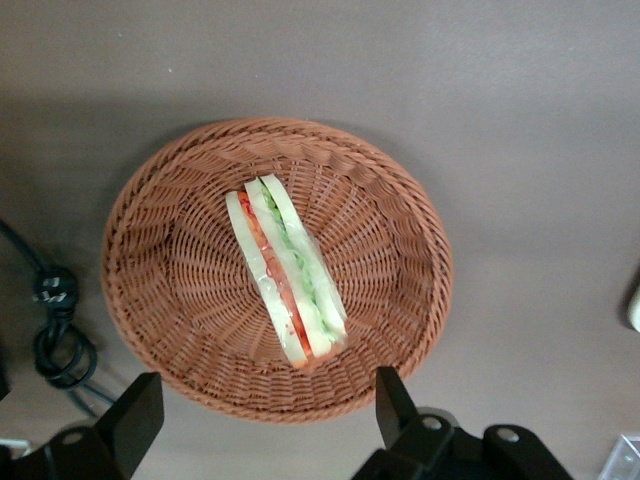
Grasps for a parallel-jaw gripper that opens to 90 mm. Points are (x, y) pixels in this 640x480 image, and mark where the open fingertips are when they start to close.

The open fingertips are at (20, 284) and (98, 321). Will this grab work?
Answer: Yes

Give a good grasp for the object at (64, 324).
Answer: [[22, 315], [101, 323]]

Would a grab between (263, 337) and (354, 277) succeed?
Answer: Yes

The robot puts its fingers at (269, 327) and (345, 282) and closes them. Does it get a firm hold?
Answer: Yes

